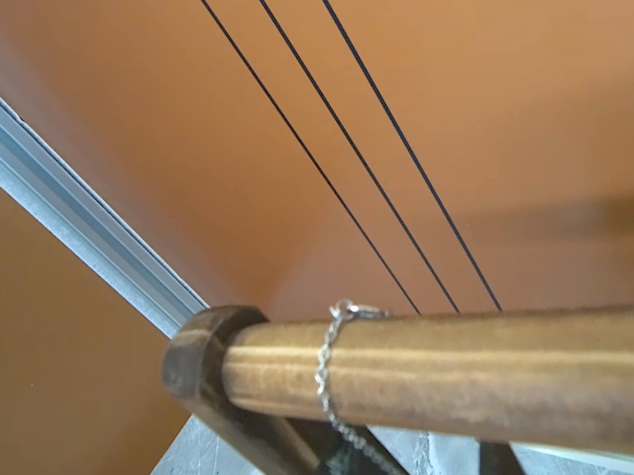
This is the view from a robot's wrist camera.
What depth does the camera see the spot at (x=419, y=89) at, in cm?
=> 21.2
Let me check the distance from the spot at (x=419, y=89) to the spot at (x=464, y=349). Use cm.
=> 16.7
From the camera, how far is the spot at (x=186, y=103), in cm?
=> 33.0
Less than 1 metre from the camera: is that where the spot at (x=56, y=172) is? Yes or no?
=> Yes.
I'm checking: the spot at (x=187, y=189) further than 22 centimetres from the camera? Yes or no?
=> Yes.
